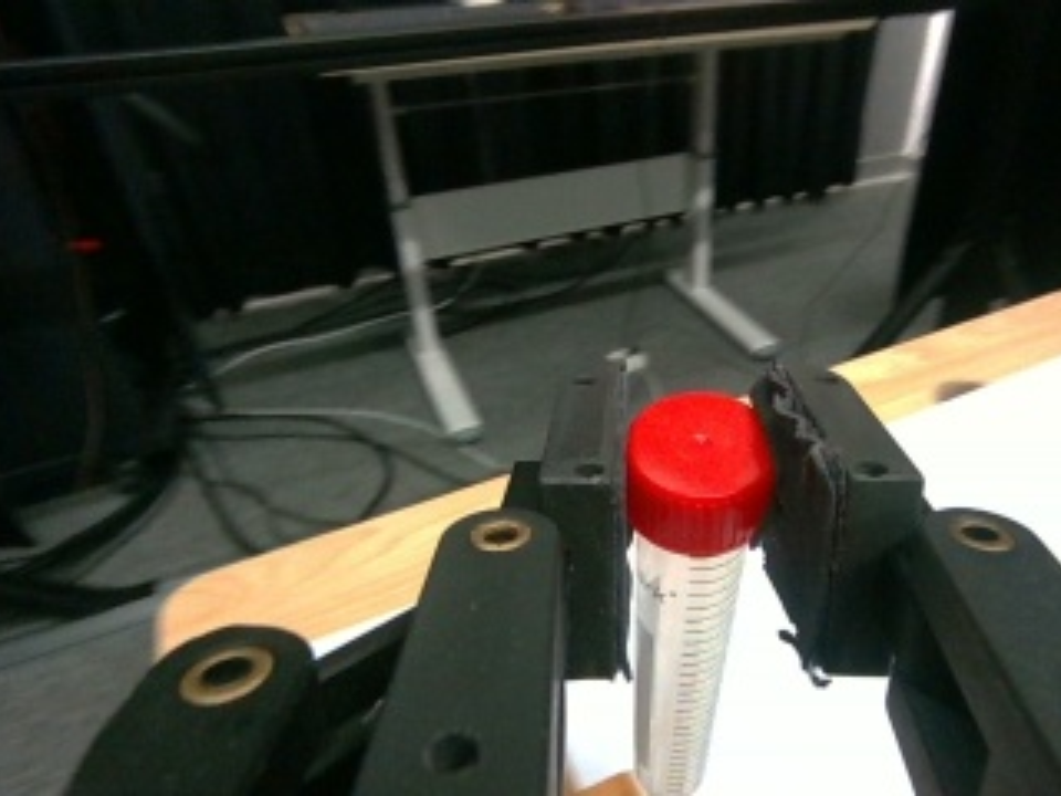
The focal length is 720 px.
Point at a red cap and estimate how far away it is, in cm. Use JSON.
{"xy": [701, 472], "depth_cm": 8.1}
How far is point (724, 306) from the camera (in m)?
1.87
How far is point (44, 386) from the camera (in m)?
1.13
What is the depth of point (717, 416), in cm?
8.8
